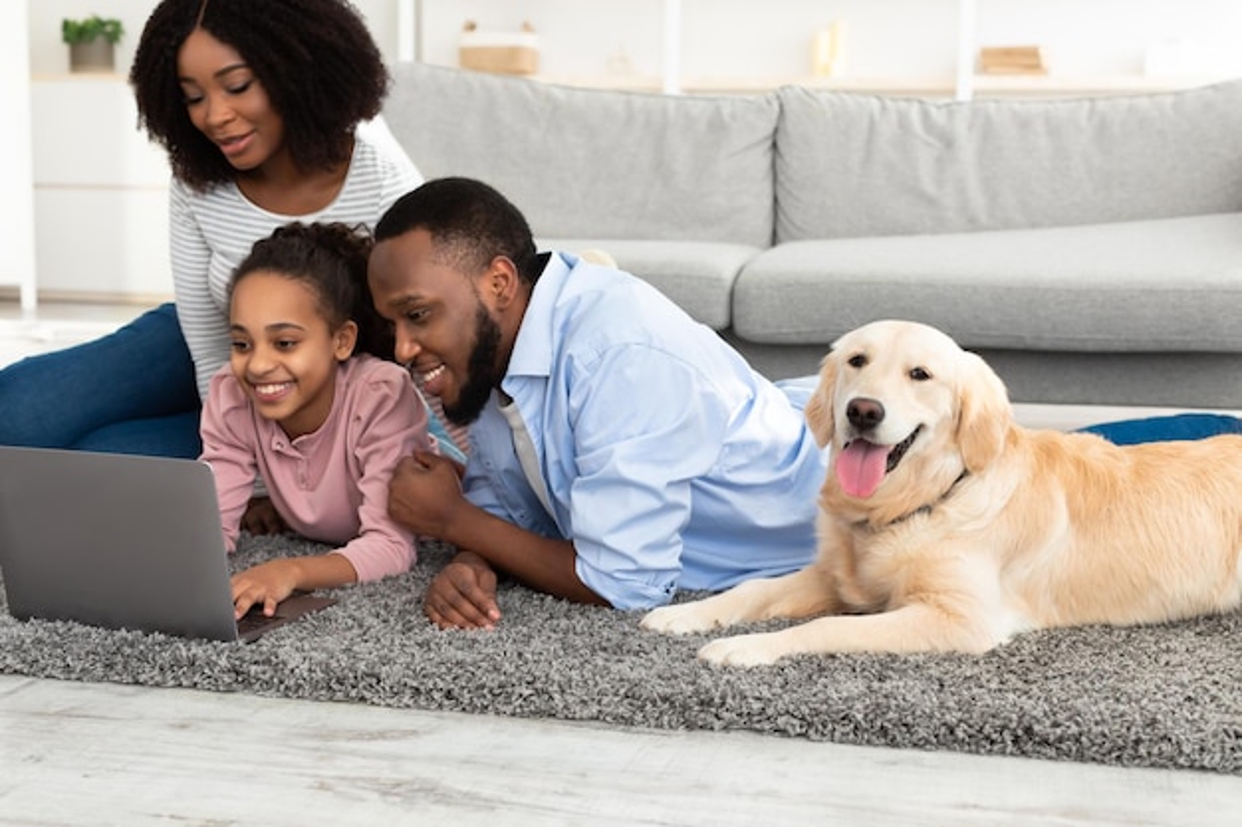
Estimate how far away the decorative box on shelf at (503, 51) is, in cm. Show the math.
Edges: (458, 47), (539, 50)
True size: about 36.9 cm
Apparent size = sqrt((539 - 458)^2 + (50 - 47)^2) = 81 px
Focal length: about 1480 px
Distance = focal length * true size / apparent size = 1480 * 36.9 / 81 = 674.2 cm
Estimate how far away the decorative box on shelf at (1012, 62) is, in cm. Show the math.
Edges: (977, 60), (1043, 60)
True size: about 28.3 cm
Apparent size = 1043 - 977 = 66 px
Distance = focal length * true size / apparent size = 1480 * 28.3 / 66 = 634.6 cm
